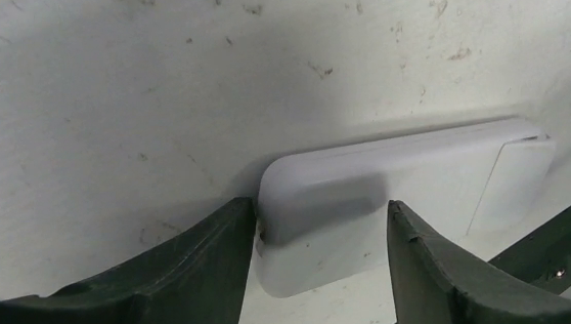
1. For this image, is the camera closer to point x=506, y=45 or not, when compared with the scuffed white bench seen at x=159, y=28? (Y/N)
N
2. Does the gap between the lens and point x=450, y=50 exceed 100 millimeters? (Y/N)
Y
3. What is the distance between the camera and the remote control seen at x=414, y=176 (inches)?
The z-distance from the camera to the remote control seen at x=414, y=176 is 6.2 inches.
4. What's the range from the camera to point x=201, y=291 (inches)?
Point x=201, y=291 sits 3.7 inches from the camera.
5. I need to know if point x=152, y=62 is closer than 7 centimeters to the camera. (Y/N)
N
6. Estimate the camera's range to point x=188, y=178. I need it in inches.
Point x=188, y=178 is at a depth of 5.5 inches.
